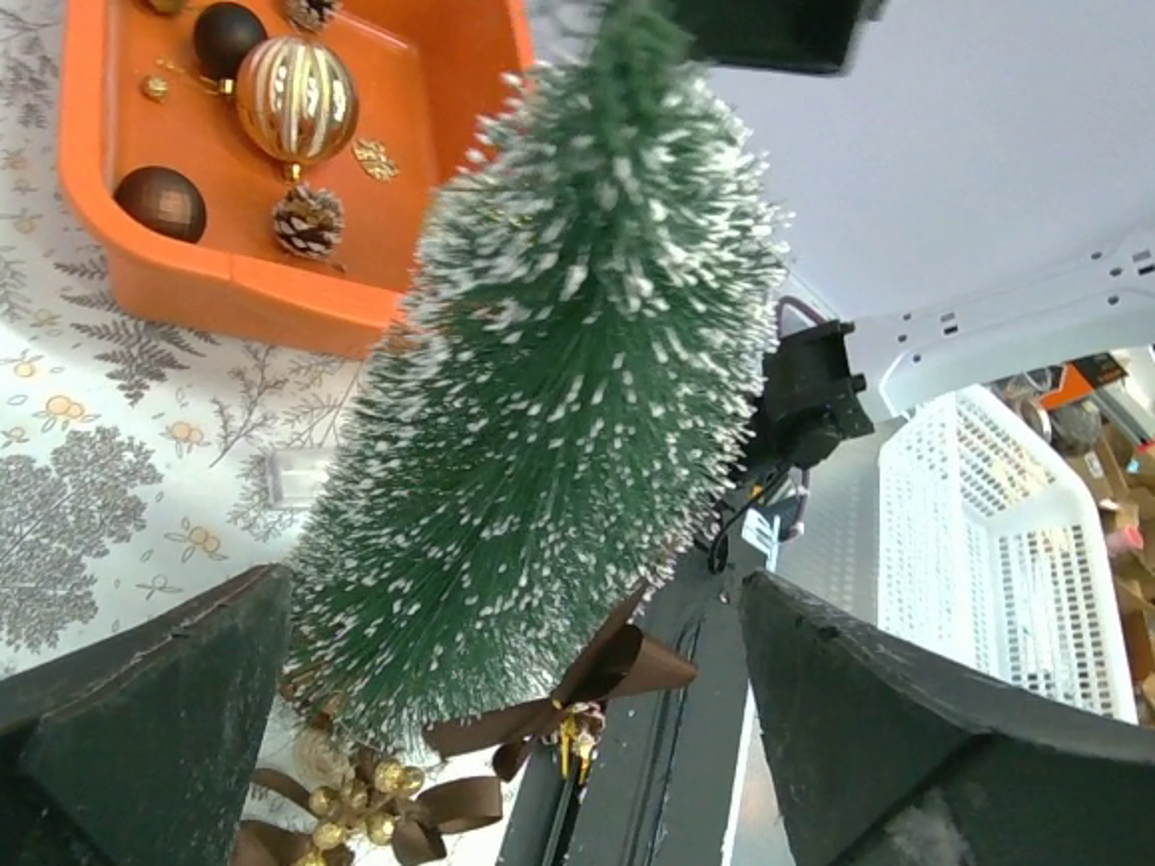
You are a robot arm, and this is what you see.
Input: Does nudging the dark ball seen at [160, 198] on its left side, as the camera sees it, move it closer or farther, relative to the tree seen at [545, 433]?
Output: Closer
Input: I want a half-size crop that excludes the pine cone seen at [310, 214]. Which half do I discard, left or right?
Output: Left
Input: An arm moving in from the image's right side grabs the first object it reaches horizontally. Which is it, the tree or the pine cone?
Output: The tree
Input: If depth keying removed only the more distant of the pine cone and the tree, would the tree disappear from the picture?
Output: No
